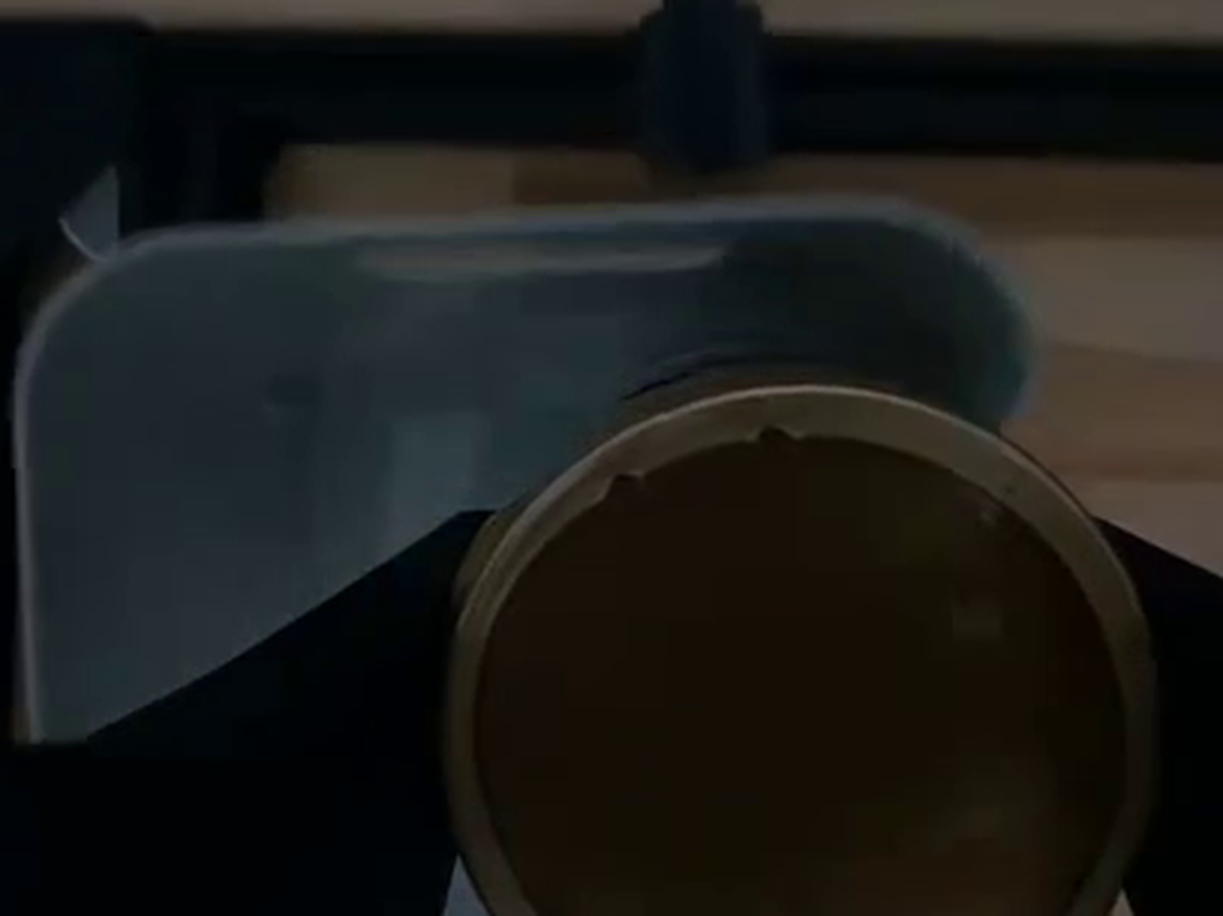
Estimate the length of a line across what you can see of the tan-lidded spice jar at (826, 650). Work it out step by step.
True size ≈ 5.7 cm
Endpoints: (452, 650), (1149, 650)
Size in the image = 1149 - 452 = 697 px
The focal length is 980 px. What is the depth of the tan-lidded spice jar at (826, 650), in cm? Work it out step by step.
Distance = focal length · true size / size in the image = 980 · 5.7 / 697 = 8.0 cm
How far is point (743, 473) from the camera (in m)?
0.081
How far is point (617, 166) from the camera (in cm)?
20.8
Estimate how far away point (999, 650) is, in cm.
8.2
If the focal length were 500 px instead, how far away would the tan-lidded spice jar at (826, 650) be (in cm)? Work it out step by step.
Distance = focal length · true size / size in the image = 500 · 5.7 / 697 = 4.1 cm
